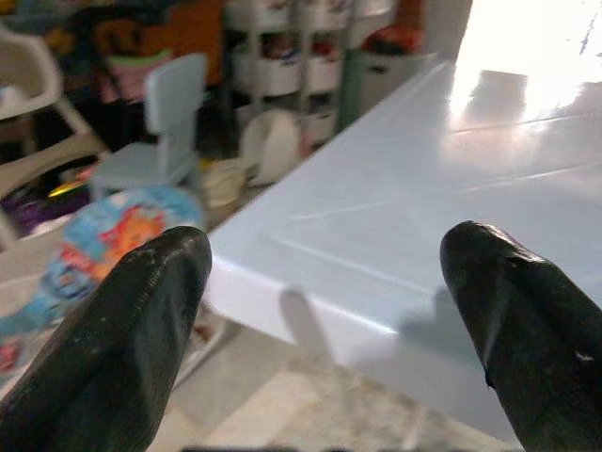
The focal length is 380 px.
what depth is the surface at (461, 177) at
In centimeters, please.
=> about 32.7 cm
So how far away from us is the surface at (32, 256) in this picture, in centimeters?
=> about 89.9 cm
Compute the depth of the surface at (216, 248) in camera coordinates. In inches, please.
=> about 9.1 in
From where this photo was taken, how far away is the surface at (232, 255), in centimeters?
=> about 22.6 cm
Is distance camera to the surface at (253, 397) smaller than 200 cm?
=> yes
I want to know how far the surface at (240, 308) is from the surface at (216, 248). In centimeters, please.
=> about 3.9 cm
